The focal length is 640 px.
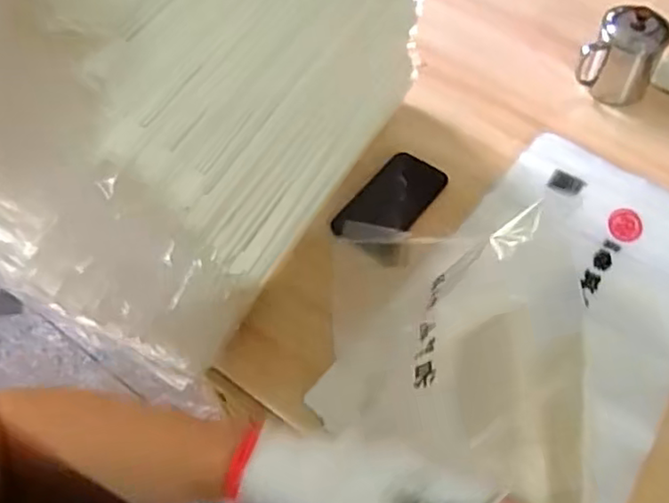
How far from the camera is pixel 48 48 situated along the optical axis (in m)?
0.333

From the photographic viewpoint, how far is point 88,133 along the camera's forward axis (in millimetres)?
378

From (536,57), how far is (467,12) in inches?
5.25

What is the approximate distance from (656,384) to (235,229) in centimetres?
44.1

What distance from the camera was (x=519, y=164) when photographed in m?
0.809

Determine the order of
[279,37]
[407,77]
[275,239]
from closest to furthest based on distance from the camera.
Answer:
[279,37], [275,239], [407,77]

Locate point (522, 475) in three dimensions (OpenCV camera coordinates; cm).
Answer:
(12.2, 14.5, 39.2)

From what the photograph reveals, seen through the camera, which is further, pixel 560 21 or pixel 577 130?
pixel 560 21

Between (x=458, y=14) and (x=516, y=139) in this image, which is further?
(x=458, y=14)

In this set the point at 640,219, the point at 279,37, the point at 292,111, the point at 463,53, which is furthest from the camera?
the point at 463,53

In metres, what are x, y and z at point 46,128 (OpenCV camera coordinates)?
(-0.146, -0.061, 0.358)

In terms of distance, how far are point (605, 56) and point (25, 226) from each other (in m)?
0.759

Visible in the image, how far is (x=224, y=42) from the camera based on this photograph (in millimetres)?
439

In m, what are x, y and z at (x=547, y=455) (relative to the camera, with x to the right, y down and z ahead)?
(0.138, 0.132, 0.392)

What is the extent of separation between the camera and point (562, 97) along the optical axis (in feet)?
2.929

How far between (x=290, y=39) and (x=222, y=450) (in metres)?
0.302

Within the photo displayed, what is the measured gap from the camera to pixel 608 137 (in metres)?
0.850

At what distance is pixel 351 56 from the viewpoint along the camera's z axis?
637 millimetres

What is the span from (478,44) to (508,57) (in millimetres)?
48

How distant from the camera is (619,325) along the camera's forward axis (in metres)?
0.661

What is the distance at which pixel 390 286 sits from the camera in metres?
0.683

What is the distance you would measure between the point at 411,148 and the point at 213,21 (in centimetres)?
42.8

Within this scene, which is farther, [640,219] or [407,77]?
[407,77]
